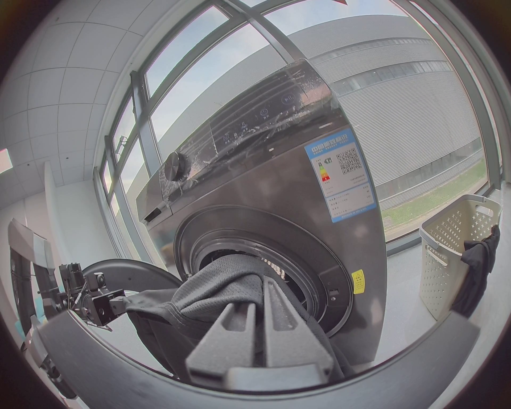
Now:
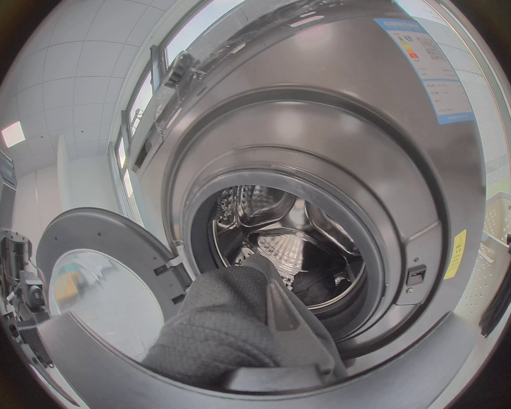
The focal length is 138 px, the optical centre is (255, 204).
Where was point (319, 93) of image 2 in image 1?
[262, 211]
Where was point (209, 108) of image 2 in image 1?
[204, 206]
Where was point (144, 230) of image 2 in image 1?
[162, 270]
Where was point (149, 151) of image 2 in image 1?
[159, 214]
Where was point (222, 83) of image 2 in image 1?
[210, 194]
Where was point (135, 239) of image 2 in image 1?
[157, 278]
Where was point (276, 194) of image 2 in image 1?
hidden
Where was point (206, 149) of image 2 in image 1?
[205, 225]
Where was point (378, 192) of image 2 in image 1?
[296, 253]
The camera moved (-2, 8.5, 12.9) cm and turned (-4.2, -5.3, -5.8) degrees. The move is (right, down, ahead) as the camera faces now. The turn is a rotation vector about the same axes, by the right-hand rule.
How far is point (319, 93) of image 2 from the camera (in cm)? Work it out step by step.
Same point in image 1: (262, 211)
Lens distortion: too large to triangulate
Depth by eye ≈ 8.4 cm
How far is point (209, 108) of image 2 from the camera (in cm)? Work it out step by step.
Same point in image 1: (204, 206)
Lens distortion: too large to triangulate
Depth by eye ≈ 13.2 cm
